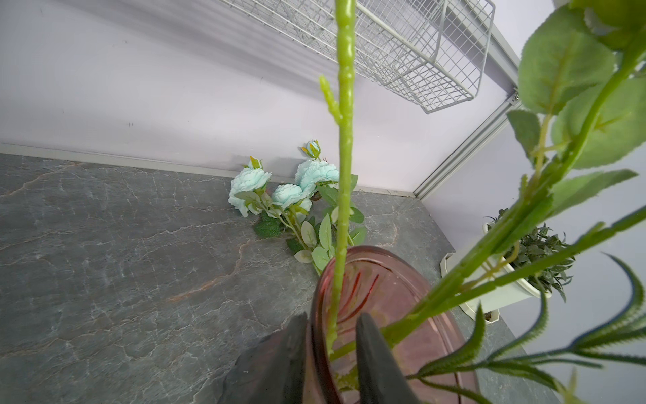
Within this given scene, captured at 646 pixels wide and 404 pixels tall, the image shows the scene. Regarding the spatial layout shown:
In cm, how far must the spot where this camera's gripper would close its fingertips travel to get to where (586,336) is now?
11.1

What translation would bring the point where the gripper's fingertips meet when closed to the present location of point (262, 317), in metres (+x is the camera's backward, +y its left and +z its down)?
(-0.195, 0.080, 0.091)

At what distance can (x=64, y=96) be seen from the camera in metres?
0.271

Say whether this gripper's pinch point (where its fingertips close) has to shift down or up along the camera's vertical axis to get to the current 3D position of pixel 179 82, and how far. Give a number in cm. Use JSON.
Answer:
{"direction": "up", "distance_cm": 19.9}

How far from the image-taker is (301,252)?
1.130 ft

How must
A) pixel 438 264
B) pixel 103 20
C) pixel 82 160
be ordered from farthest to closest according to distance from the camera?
pixel 438 264
pixel 82 160
pixel 103 20

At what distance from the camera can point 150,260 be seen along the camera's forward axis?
0.267m

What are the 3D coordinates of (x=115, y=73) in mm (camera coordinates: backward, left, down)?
(-276, 256, -143)

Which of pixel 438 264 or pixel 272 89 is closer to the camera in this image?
pixel 272 89

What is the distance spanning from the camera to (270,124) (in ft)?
1.328

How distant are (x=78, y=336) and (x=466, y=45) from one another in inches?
26.32

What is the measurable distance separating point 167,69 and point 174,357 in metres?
0.317

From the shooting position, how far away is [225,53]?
306 mm

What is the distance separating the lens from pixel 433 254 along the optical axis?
1.948ft

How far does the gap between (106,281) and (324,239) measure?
0.258 m

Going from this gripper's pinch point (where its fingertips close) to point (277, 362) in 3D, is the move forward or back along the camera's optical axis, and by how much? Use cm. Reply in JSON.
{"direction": "back", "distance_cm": 2.9}

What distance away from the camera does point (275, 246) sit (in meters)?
0.367

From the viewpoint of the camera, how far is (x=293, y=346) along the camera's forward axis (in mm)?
72

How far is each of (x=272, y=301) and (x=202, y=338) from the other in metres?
0.089

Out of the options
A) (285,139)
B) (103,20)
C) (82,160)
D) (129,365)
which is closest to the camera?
(129,365)

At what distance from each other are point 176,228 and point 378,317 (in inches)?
11.39

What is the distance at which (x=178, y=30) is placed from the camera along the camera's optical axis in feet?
0.888

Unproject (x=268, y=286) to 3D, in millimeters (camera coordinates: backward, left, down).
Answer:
(-320, 80, 115)

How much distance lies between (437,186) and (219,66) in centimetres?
69.2

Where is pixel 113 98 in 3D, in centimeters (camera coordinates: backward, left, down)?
(-29.1, 27.4, -12.2)

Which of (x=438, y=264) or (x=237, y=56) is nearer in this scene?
(x=237, y=56)
